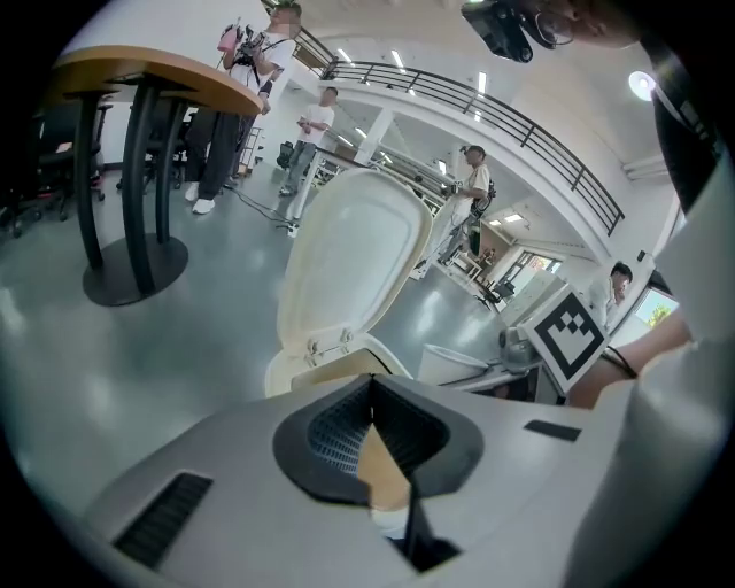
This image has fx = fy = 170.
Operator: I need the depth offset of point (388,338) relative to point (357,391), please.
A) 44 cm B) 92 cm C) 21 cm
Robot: B) 92 cm
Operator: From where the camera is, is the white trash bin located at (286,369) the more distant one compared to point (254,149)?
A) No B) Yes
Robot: A) No
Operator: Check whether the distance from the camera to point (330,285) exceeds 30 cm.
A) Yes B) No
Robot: B) No
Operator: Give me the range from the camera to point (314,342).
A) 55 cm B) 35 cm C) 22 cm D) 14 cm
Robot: C) 22 cm
